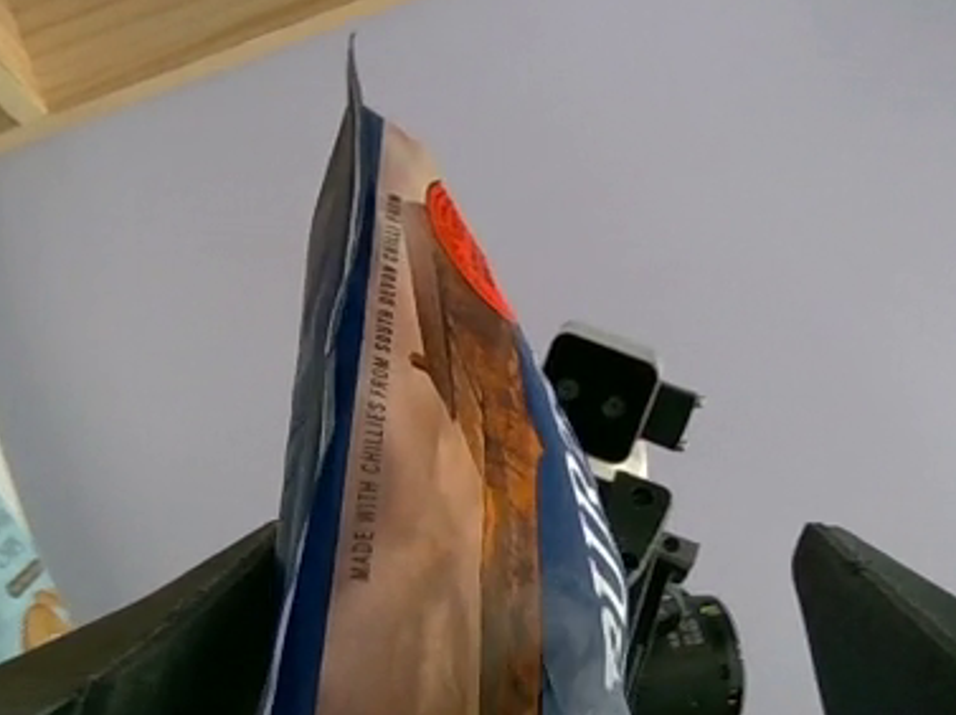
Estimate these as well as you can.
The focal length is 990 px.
Right now, the bag at x=447, y=713 is 47 millimeters from the gripper tips.
